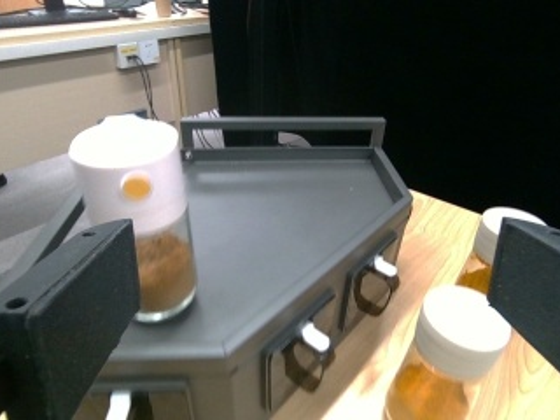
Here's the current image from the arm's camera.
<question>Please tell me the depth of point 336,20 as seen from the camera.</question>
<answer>It's 120.5cm away.</answer>
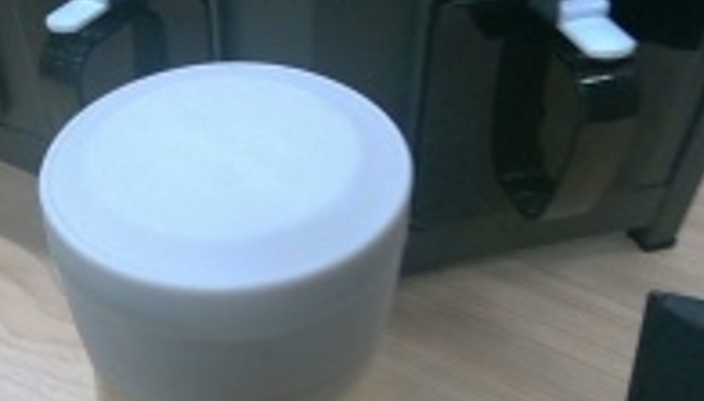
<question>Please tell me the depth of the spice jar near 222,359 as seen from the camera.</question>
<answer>It's 11.5cm away.</answer>
